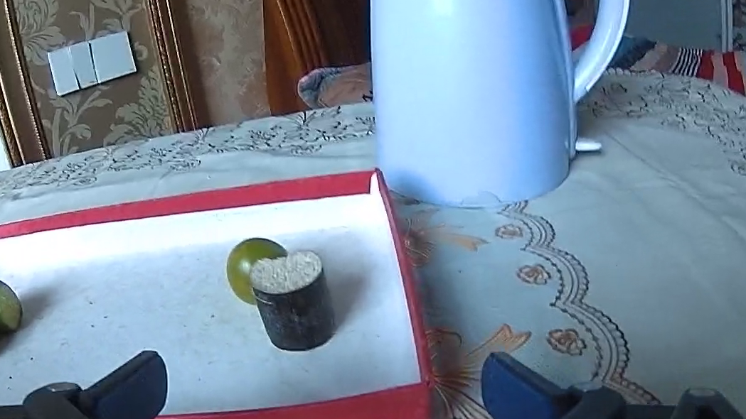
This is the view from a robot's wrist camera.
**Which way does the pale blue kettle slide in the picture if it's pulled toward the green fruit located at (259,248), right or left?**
left

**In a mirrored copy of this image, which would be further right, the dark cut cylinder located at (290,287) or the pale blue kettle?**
the dark cut cylinder

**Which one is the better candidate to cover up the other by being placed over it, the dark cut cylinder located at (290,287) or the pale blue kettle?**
the pale blue kettle

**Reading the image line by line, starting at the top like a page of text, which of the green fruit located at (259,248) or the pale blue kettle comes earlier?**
the pale blue kettle

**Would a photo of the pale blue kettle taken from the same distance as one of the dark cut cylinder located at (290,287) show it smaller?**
no

